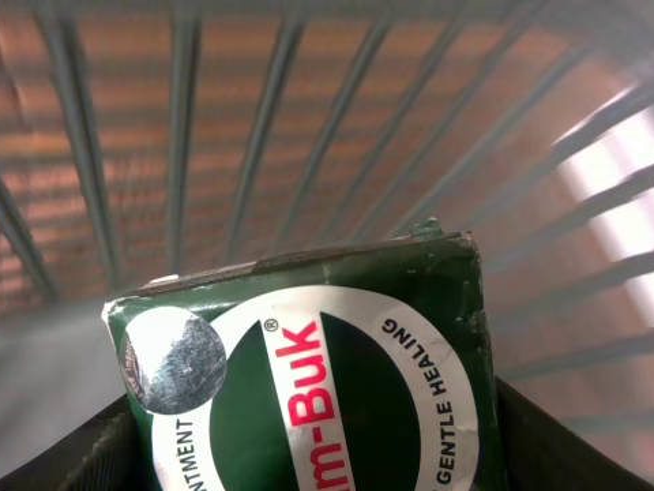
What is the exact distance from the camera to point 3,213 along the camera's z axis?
0.706ft

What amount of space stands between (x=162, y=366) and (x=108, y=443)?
1.5 centimetres

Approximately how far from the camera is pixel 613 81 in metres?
0.215

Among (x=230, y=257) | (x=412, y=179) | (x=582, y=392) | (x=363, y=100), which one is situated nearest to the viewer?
(x=363, y=100)

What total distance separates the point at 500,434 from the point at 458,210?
25.2 centimetres

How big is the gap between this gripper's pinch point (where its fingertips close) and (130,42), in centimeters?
14.1

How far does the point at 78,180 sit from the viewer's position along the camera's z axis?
21.2 centimetres

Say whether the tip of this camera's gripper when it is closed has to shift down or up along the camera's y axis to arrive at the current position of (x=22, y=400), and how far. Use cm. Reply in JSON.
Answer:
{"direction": "down", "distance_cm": 5.9}

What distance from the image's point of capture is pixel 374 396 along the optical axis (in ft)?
0.230

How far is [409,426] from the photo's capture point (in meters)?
0.071

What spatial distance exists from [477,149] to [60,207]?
23.9 cm

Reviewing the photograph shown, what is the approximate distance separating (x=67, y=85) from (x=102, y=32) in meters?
0.028

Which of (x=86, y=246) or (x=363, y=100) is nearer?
(x=363, y=100)

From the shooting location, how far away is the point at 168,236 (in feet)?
0.921

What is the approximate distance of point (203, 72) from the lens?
178mm

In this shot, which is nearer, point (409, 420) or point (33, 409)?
point (409, 420)

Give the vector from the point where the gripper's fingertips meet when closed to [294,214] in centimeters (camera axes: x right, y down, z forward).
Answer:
(-1.8, -5.5, 20.9)

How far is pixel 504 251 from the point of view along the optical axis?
28.9 centimetres

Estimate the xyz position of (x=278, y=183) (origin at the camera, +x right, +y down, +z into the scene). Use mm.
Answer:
(-29, -37, 265)

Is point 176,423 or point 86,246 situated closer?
point 176,423

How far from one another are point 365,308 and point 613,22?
21.5 centimetres

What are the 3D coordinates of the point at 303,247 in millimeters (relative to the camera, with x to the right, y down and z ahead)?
(-19, 2, 354)

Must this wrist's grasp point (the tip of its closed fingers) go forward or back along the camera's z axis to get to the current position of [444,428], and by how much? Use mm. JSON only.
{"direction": "back", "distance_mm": 24}

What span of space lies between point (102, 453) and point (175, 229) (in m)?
0.223

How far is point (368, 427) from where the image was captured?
0.070 meters

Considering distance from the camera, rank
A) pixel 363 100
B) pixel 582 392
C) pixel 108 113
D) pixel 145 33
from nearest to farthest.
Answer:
pixel 145 33, pixel 108 113, pixel 363 100, pixel 582 392

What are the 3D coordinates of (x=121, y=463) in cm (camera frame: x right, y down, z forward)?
(-3.4, 3.6, 7.1)
